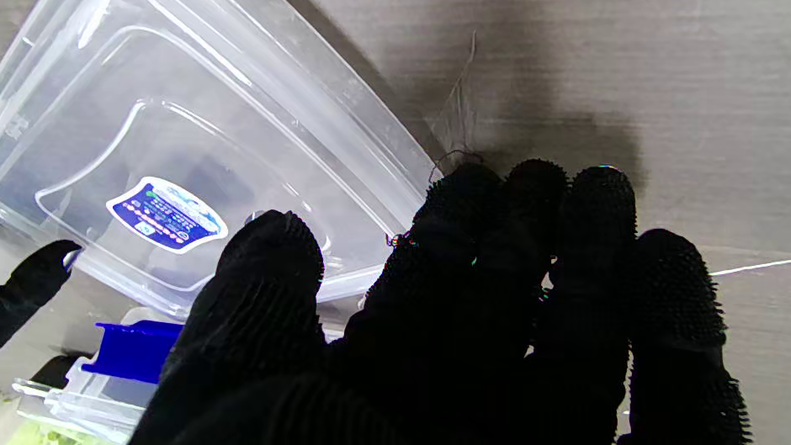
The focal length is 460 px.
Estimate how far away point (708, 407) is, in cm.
8.5
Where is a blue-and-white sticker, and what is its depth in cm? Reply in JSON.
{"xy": [157, 209], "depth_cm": 19.9}
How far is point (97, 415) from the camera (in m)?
0.255
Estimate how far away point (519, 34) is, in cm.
10.6
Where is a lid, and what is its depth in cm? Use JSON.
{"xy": [177, 116], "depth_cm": 15.3}
